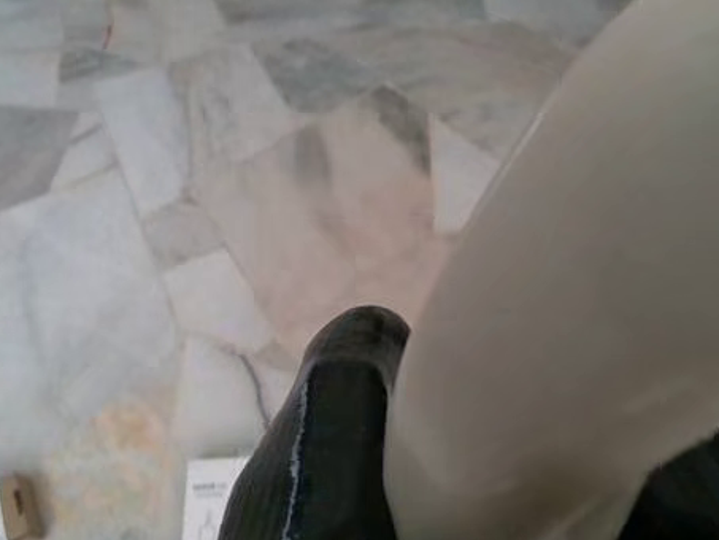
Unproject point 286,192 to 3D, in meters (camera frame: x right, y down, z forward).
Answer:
(-0.114, -0.121, 1.012)

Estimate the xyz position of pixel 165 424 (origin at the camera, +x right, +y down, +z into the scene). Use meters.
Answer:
(-0.246, 0.197, 0.811)

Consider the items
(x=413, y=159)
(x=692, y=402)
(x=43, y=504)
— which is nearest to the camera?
(x=692, y=402)

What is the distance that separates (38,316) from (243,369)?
0.311 meters

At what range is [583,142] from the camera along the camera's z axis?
0.074 m

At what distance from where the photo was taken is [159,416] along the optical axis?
2.679 feet

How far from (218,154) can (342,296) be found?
34.9 centimetres

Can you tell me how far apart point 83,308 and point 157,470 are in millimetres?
272

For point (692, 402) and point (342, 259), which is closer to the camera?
point (692, 402)

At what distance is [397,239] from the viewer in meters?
0.953

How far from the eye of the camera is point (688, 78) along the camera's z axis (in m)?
0.067

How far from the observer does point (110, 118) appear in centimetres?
112.5

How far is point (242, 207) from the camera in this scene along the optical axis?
1.000m

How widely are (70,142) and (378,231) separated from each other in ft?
1.836

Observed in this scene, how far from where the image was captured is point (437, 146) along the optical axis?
1062mm

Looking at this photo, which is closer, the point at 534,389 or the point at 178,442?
the point at 534,389

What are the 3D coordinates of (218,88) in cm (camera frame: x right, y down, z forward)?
(-25.3, -32.7, 116.1)

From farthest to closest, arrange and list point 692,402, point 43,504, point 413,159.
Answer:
1. point 413,159
2. point 43,504
3. point 692,402

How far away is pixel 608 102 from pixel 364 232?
0.891 m

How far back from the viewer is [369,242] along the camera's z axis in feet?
3.121

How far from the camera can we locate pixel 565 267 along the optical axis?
0.249ft

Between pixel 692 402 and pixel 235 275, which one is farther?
pixel 235 275

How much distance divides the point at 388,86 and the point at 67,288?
0.632 metres
